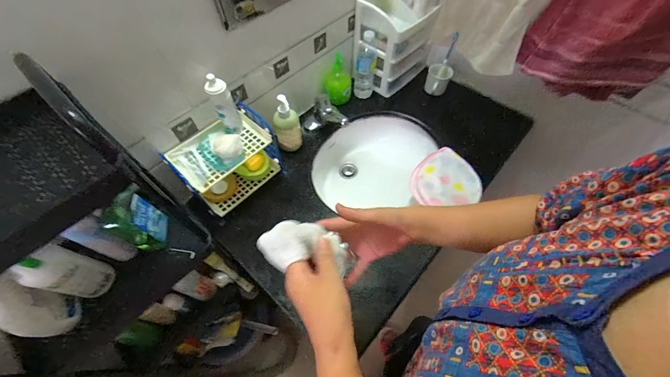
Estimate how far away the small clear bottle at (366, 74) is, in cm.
97.1
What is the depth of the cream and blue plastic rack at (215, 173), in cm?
73.8
